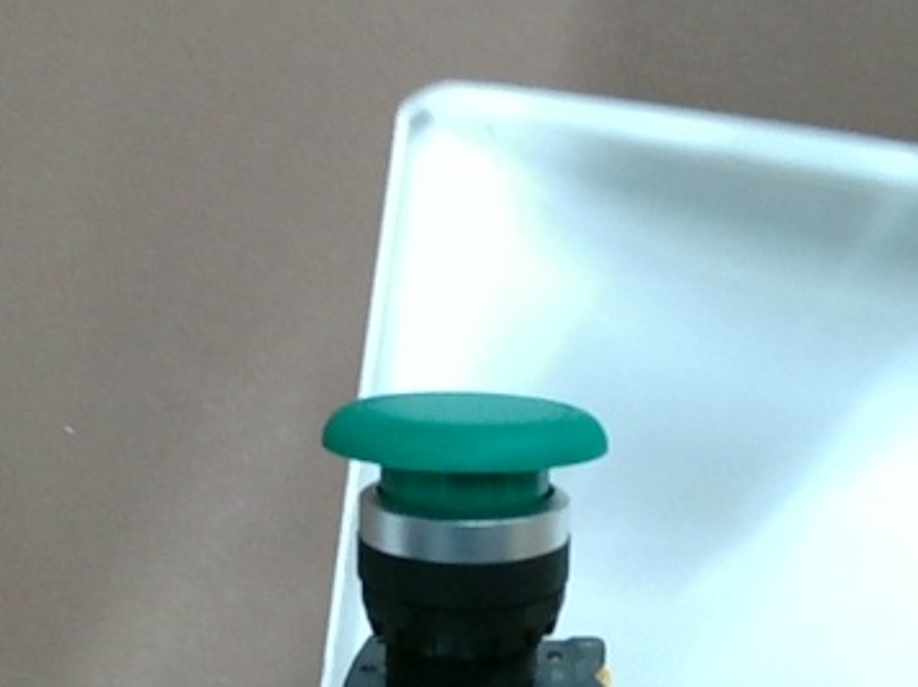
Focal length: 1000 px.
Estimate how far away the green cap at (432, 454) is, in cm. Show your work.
Real size ≈ 3.6 cm
Endpoints: (332, 451), (584, 460)
Size in the image = √((584 − 332)² + (460 − 451)²) = 252 px
Depth = focal length × real size / size in the image = 1000 × 3.6 / 252 = 14.3 cm
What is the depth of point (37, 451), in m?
0.301
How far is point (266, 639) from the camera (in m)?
0.313
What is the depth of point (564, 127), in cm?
25.9
